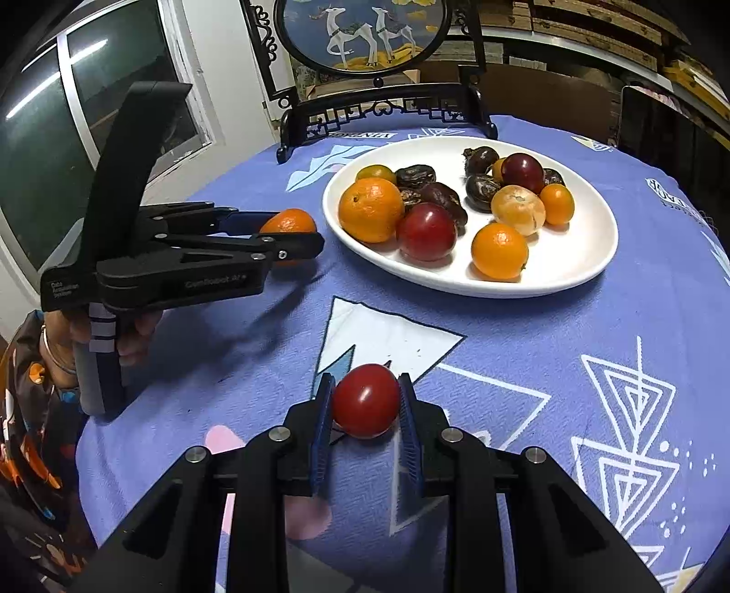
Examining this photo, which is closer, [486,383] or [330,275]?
[486,383]

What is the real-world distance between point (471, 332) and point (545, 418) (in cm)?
6.6

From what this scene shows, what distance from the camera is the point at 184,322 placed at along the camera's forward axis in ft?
0.663

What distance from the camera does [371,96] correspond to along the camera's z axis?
0.400 metres

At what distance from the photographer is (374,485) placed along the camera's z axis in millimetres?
110

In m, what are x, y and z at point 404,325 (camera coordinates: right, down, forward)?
(0.022, 0.009, 0.167)

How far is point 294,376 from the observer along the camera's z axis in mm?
156

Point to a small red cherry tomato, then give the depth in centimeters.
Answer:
(366, 400), 10.2 centimeters

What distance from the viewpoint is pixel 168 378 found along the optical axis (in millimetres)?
166

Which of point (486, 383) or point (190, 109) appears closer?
point (486, 383)

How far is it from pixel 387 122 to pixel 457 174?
28.4 centimetres

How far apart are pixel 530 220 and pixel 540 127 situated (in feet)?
1.585

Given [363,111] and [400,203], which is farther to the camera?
[363,111]

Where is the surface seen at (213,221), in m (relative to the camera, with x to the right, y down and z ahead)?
(-0.113, -0.066, 0.178)

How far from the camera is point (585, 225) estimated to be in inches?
7.08

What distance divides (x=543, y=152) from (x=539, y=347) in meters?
0.372

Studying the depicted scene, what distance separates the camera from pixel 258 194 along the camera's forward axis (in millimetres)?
348

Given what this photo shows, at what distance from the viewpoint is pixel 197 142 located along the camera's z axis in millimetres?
1006

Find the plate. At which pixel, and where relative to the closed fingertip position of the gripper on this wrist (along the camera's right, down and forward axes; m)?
(589, 256), offset (0.160, -0.076, 0.024)
